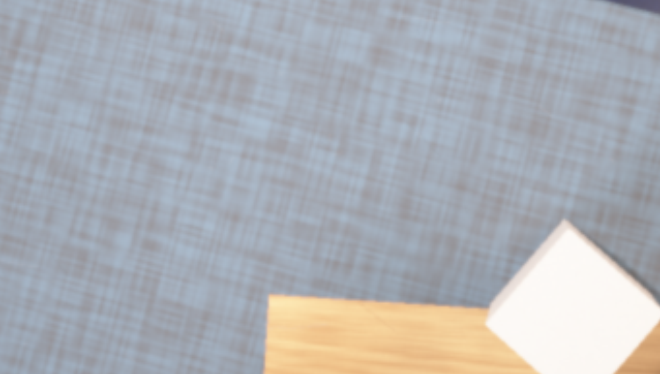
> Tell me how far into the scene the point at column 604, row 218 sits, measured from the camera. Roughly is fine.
Roughly 48 cm
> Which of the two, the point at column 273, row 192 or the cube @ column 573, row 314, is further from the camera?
The point at column 273, row 192
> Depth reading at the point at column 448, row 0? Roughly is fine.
Roughly 49 cm
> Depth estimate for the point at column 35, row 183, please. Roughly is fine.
Roughly 53 cm
